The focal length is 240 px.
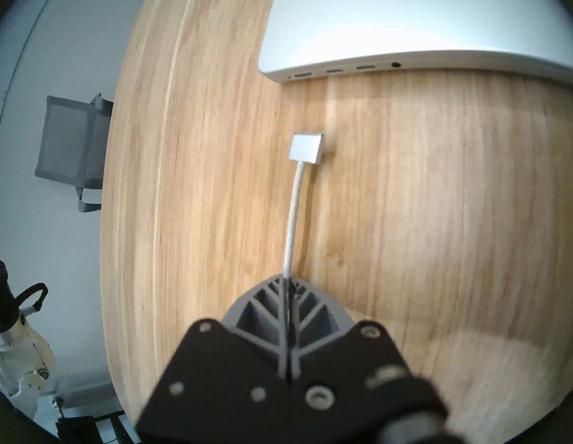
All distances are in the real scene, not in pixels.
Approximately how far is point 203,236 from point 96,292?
6.060 ft

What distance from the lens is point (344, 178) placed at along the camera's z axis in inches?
4.18

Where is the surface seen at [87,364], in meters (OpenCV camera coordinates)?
(-1.446, 1.044, 1.394)

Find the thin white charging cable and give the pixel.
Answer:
(293,216)

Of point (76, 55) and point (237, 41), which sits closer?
point (237, 41)

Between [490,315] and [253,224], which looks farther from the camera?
[253,224]

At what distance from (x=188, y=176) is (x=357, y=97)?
0.490ft

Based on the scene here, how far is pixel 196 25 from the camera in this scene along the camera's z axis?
0.204 meters

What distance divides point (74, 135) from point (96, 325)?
50.46 inches

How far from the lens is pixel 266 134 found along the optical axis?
0.138 m

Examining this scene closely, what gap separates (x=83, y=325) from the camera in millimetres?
1386

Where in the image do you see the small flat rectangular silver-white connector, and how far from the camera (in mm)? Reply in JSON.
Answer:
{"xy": [305, 148], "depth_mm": 105}

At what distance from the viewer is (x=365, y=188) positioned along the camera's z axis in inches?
3.93

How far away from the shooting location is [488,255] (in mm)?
71

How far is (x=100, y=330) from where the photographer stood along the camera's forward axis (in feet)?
4.836

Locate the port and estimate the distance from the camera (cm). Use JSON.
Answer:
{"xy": [302, 76], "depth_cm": 11.1}

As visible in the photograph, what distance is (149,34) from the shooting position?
311 mm

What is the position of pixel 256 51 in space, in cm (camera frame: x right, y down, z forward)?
(-2.0, -11.5, 14.6)

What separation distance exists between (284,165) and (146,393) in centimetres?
36.3

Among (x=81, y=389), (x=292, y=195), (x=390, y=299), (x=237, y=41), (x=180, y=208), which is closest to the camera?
(x=390, y=299)
